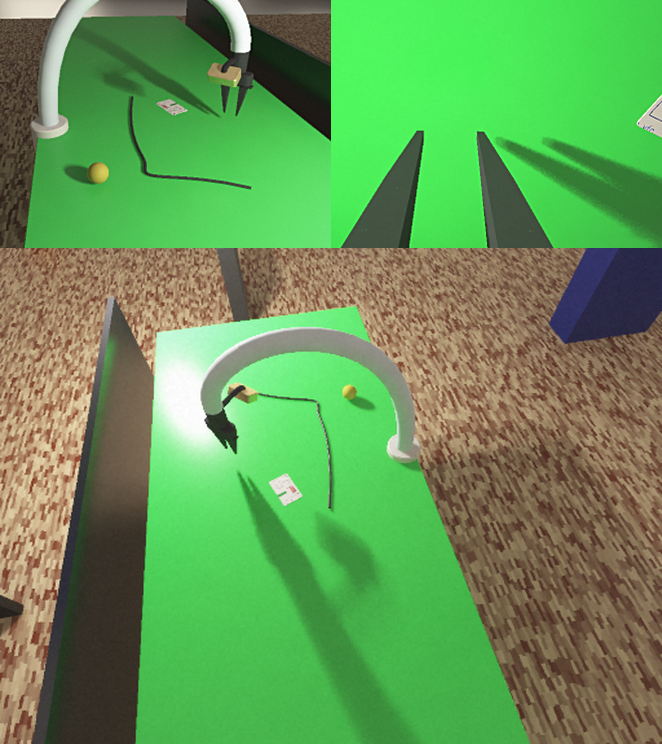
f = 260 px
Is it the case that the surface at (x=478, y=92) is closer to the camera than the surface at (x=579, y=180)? Yes.
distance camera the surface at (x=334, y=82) Roughly 15.4 cm.
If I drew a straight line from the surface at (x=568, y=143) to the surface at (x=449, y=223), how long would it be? Roughly 12.3 cm.
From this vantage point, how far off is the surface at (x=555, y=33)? Roughly 15.9 cm.
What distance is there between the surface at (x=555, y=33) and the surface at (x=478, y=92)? Roughly 5.9 cm.
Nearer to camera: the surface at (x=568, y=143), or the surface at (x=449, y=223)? The surface at (x=568, y=143).
